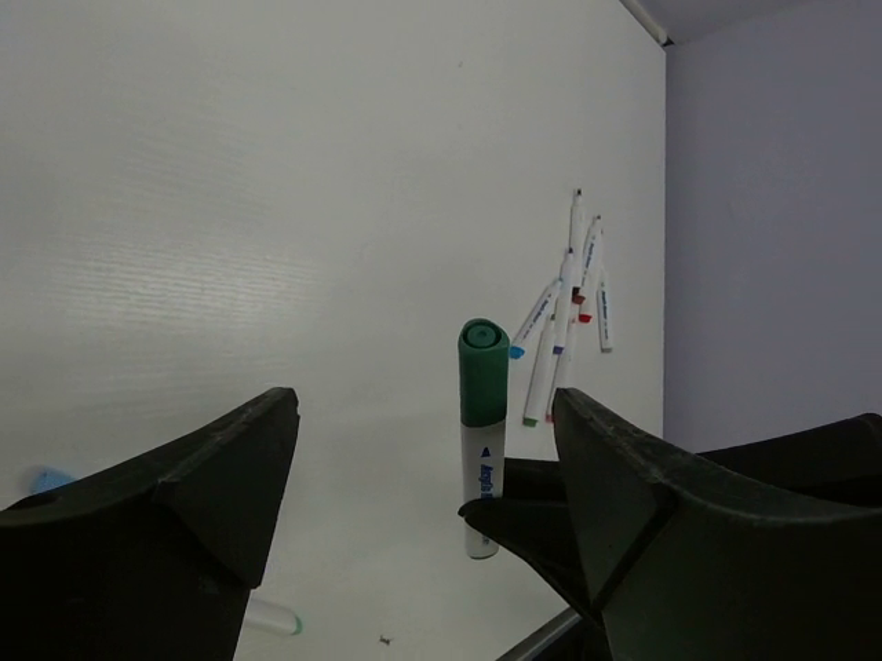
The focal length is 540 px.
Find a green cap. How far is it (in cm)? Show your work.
Pixel: (483, 338)
Edges: (459, 373), (507, 373)
Apparent size = 507 - 459 = 48 px
Actual size: about 1.2 cm
Depth = focal length * actual size / apparent size = 540 * 1.2 / 48 = 13.5 cm
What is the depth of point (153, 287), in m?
0.256
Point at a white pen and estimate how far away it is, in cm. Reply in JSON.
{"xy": [546, 302], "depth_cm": 51.7}
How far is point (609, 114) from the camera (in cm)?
62.7
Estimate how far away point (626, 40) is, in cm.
66.3
